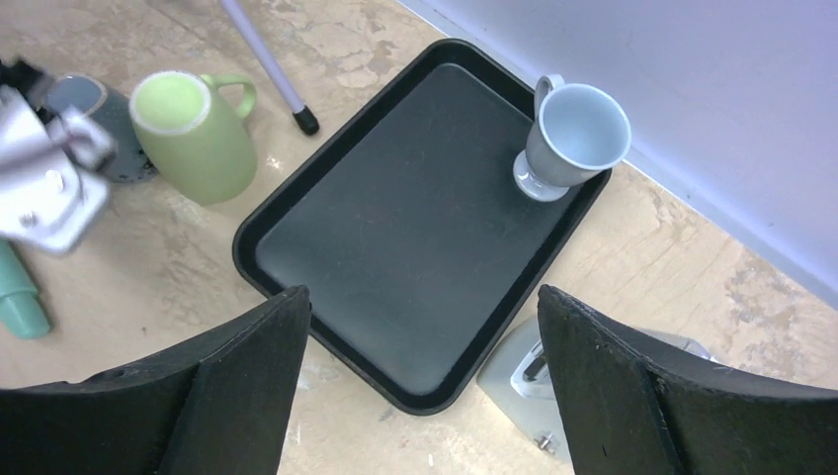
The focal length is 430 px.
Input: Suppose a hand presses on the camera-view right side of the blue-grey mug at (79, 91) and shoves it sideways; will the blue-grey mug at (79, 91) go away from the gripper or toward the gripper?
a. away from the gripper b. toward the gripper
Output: a.
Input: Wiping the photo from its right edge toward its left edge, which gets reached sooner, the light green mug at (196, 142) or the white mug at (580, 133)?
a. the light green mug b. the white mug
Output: b.
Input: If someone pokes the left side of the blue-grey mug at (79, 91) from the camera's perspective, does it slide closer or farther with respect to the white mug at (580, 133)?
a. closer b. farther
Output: a.
